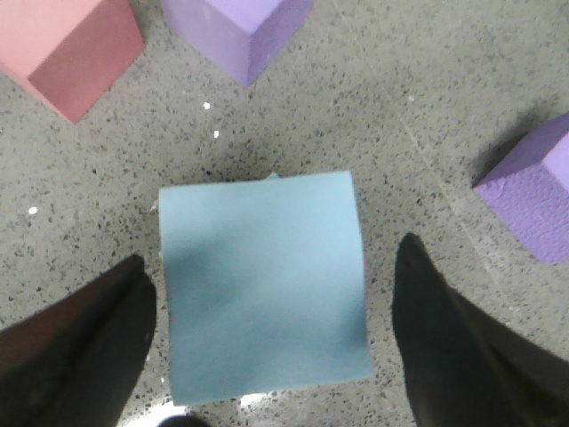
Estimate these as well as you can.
Query: How far away does the point at (464, 390) sit from the point where this was shot?
Result: About 3.1 in.
Query: How far off is the point at (464, 390) from the point at (329, 329)?
Result: Straight line: 1.9 in.
Query: Camera distance of the point at (329, 329)?
Result: It's 4.8 in away.
Query: Determine whether the point at (229, 377) is positioned farther from the camera than the point at (394, 26).
Result: no
Query: Depth estimate for the point at (241, 57), please.
Result: I'd estimate 8.9 in.
Query: Say the depth of the point at (522, 219).
Result: It's 9.6 in away.
Query: So how far away from us is the point at (134, 370) in this picture?
Result: Roughly 3.9 in.
